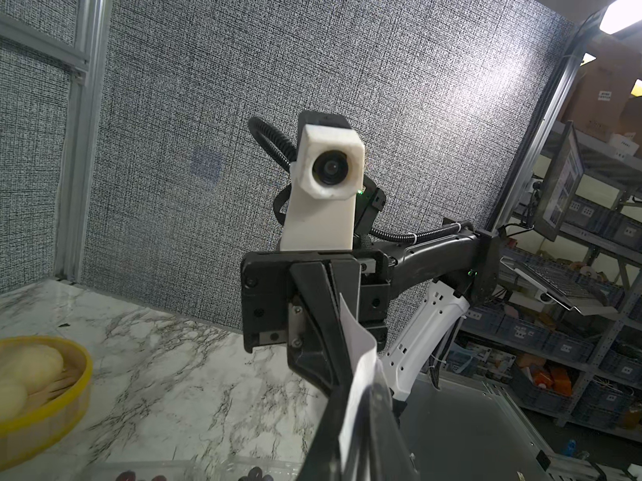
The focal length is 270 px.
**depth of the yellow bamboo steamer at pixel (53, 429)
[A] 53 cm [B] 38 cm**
[B]

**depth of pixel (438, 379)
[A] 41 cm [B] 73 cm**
[B]

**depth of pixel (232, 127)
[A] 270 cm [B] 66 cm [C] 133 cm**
[B]

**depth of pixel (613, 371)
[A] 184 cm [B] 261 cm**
[A]

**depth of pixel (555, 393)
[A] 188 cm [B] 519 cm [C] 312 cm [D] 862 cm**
[A]

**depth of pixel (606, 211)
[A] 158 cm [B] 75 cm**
[A]

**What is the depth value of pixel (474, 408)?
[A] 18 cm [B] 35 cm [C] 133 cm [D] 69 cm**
[D]

